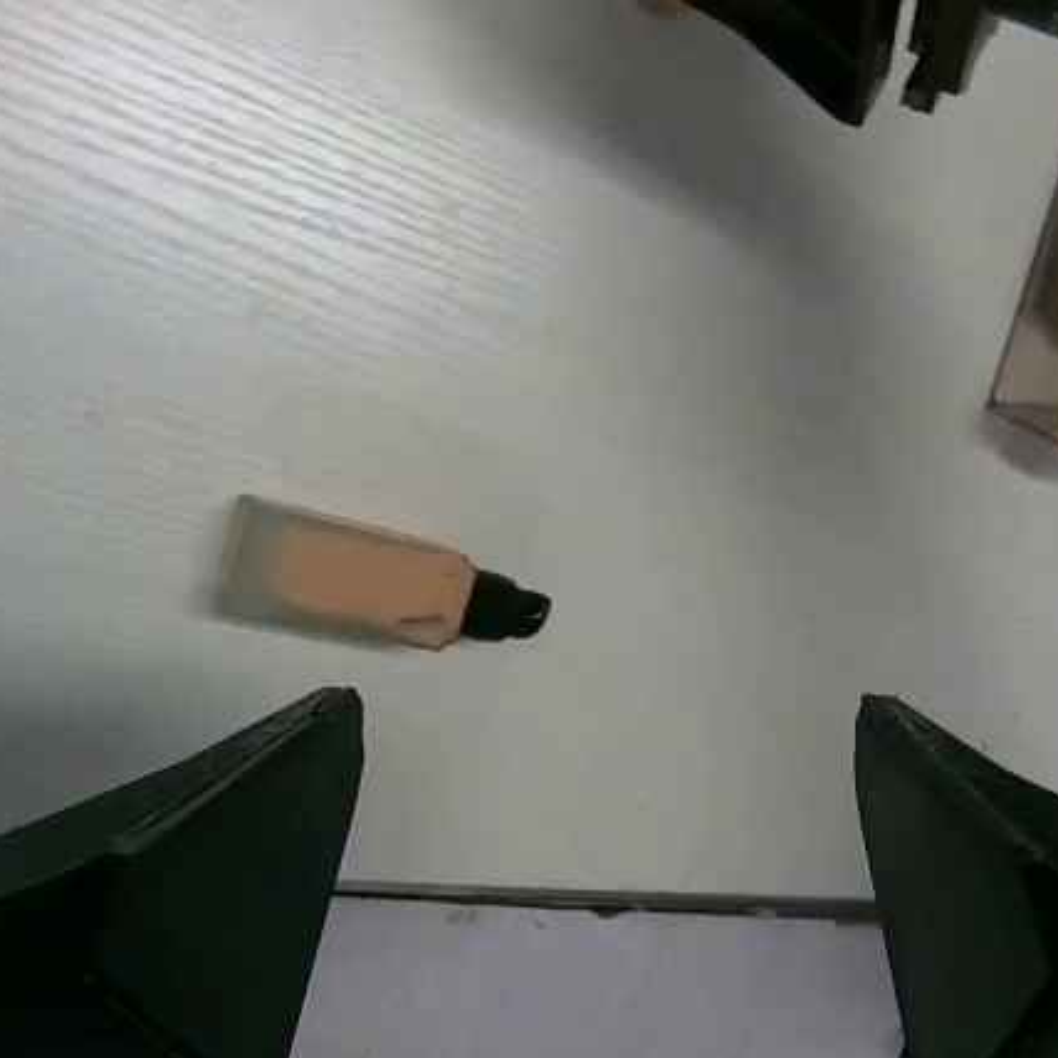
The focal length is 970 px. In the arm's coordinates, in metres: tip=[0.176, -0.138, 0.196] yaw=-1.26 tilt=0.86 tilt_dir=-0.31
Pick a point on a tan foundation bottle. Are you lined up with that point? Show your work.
Tan foundation bottle: at (302, 569)
Spot straight below the gripper: (317, 559)
Offset right in the picture ≈ -0.005 m
Offset up in the picture ≈ -0.002 m
Picture right, in the arm's axes = (cos(yaw), sin(yaw)) = (cos(-1.26), sin(-1.26)) = (0.306, -0.952)
Picture up, in the arm's axes = (-sin(yaw), cos(yaw)) = (0.952, 0.306)
Move = offset right * picture right + offset up * picture up = -0.005 * (0.306, -0.952) + (-0.002) * (0.952, 0.306) = (-0.003, 0.004) m
Goal = tip + move = (0.176, -0.138) + (-0.003, 0.004) = (0.173, -0.134) m
Distance to move = sqrt((-0.003)^2 + 0.004^2) = 0.005 m
Lined up (within 0.02 m)? 0.005 < 0.02, so yes
